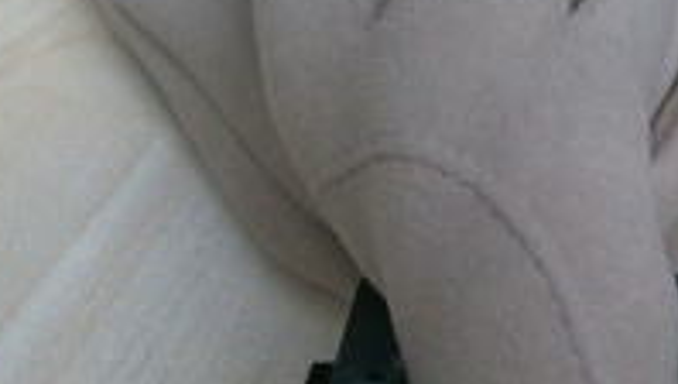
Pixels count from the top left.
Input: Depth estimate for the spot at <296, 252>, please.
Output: About 10.1 cm.
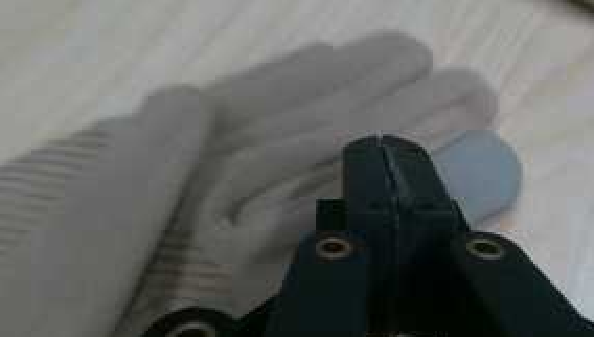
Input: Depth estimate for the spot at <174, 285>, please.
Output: About 10.0 cm.
